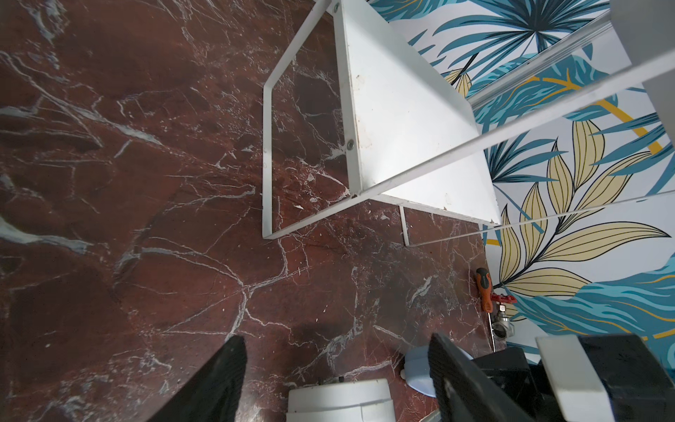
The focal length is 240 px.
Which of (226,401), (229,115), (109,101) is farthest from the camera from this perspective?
(229,115)

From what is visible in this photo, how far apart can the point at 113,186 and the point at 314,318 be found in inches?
9.34

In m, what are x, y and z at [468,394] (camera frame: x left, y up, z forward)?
(-0.038, -0.050, 0.068)

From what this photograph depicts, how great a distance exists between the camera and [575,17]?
0.591 m

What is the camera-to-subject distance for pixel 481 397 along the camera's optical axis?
6.3 centimetres

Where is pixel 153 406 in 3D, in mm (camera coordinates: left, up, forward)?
(145, -145, 186)

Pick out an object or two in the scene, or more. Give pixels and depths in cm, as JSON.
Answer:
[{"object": "orange-handled screwdriver", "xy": [484, 289], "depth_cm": 59.5}, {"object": "light-blue clock", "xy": [416, 369], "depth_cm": 33.9}]

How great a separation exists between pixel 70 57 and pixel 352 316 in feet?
1.279

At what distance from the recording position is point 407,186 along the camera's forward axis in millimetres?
199

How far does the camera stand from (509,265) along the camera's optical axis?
0.699m

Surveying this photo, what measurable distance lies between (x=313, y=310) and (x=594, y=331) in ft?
2.310

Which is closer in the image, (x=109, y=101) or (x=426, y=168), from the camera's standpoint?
(x=426, y=168)

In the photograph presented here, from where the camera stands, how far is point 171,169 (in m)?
0.234

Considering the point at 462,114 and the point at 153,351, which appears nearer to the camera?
the point at 153,351

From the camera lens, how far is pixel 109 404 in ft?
0.563

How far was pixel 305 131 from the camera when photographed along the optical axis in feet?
1.192

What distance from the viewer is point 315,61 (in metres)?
0.422

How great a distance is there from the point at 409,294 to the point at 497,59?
69.5 centimetres
